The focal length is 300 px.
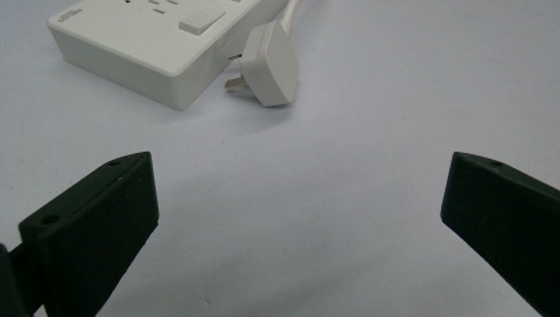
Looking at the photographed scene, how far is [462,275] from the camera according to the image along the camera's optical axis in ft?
0.416

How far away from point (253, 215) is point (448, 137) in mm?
125

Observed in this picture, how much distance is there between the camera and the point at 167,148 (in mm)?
149

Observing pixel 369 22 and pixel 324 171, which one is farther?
pixel 369 22

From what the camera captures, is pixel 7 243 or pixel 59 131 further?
pixel 59 131

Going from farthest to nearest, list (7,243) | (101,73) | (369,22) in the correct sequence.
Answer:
1. (369,22)
2. (101,73)
3. (7,243)

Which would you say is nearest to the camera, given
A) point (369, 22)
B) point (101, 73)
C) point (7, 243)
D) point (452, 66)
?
point (7, 243)

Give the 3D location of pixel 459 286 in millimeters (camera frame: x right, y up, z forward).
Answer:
(76, -54, 124)

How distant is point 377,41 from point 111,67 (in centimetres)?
18.2

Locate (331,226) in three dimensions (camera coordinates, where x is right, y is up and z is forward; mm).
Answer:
(23, -31, 134)

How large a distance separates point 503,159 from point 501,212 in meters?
0.122

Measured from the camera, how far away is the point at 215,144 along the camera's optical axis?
0.154m

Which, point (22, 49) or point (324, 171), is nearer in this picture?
point (324, 171)

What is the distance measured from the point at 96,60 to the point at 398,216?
18.0 cm

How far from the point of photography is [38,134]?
0.480 feet

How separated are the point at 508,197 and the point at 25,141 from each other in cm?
19.5

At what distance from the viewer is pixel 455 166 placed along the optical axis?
0.085 meters

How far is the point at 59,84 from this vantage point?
16.7 cm

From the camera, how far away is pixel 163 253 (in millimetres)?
119

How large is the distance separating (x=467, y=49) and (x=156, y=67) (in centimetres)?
22.8

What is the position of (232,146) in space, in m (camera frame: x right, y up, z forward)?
(-0.024, 0.006, 0.154)

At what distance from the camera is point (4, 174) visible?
0.132 metres

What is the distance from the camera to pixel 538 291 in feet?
0.215
